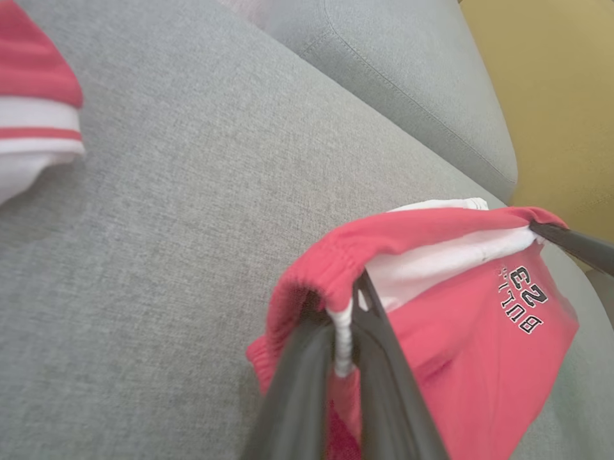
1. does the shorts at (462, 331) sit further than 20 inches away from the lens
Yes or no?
No
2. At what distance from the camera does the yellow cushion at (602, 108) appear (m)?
~0.596 meters
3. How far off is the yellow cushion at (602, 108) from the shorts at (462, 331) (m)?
~0.771 meters
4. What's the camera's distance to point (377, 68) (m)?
~0.473 meters
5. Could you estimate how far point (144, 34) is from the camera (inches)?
~7.5 inches
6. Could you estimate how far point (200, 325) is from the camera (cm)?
~13.0 centimeters
